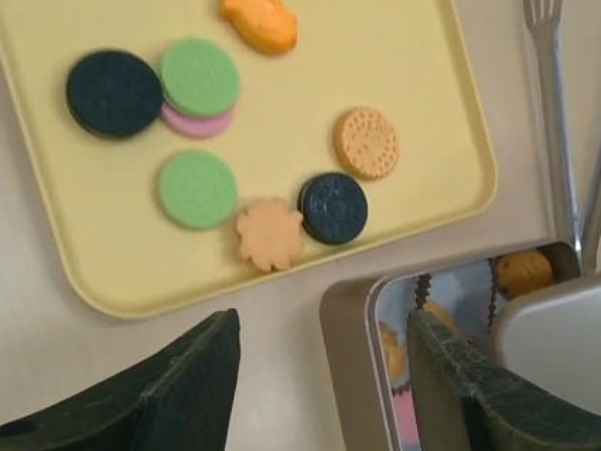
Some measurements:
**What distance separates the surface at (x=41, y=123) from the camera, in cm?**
29 cm

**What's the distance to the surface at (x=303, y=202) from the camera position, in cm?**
34 cm

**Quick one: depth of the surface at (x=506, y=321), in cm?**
26 cm

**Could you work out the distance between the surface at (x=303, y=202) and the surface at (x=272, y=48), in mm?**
95 mm

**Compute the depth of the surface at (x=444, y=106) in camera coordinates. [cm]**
41 cm

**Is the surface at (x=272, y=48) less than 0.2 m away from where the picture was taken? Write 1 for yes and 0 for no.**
0

